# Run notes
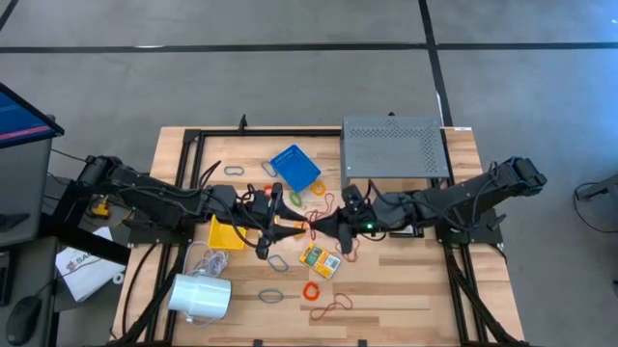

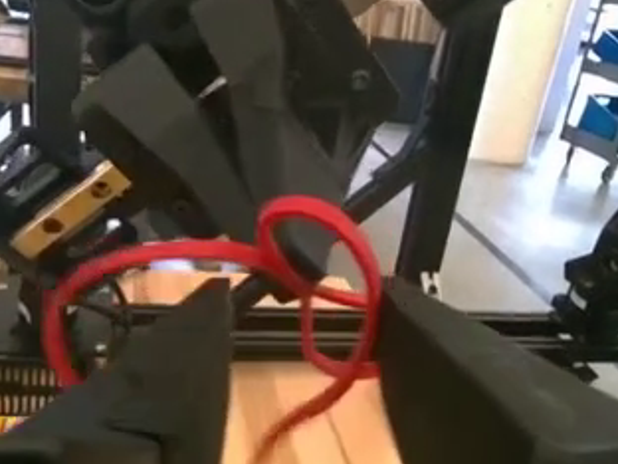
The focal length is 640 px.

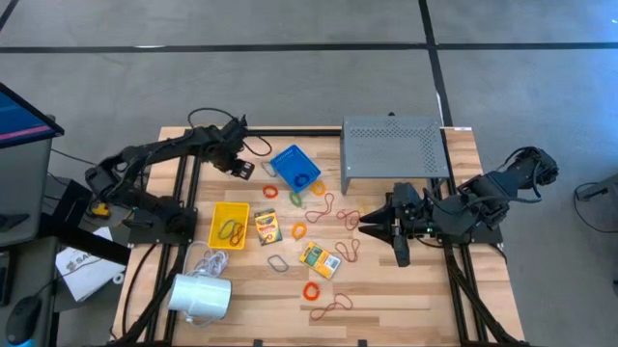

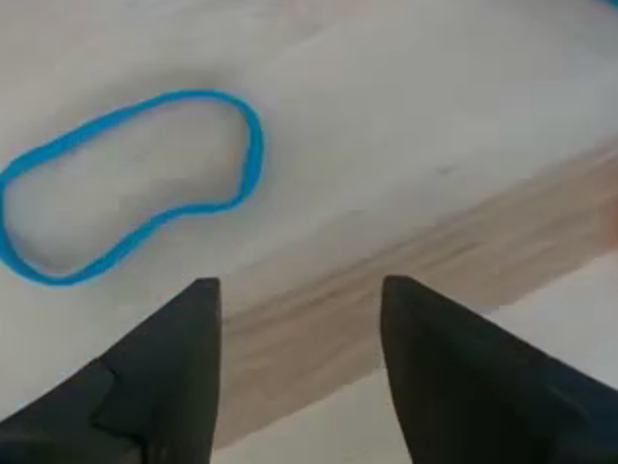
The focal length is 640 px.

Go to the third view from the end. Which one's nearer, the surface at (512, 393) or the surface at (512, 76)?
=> surface at (512, 393)
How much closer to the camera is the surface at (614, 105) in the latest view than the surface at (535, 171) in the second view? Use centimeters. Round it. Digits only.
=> 444
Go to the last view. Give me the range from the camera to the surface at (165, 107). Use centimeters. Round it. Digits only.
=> 15
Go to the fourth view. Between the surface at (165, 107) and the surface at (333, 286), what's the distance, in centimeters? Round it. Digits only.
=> 6
